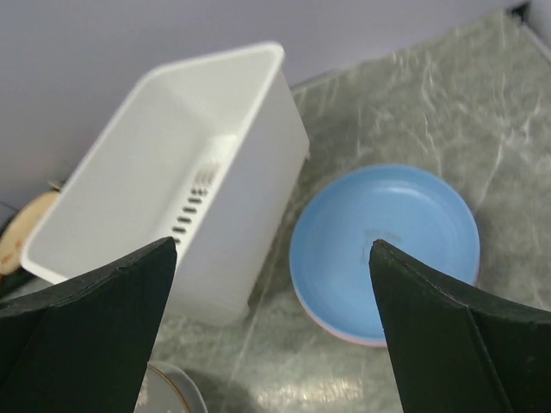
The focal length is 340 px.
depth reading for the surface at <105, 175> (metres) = 0.493
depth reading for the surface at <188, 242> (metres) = 0.297
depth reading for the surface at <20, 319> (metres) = 0.063
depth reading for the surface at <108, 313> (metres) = 0.094
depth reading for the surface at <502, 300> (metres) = 0.082
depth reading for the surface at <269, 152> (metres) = 0.391
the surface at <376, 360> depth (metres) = 0.334
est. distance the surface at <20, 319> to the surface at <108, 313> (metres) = 0.032
